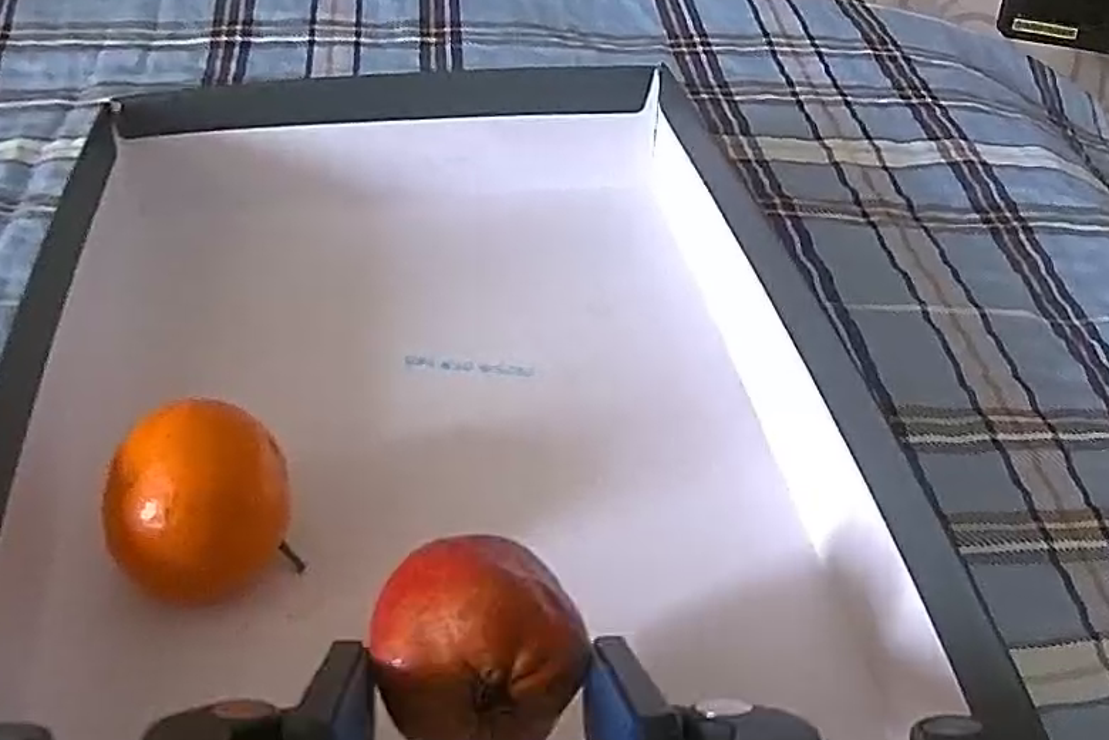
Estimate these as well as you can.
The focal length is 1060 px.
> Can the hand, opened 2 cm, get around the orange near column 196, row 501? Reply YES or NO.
NO
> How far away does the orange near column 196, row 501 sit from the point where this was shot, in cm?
The orange near column 196, row 501 sits about 18.9 cm away.
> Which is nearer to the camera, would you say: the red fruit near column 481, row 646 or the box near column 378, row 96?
It's the red fruit.
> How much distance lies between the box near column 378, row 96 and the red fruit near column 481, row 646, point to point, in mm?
It's about 217 mm.
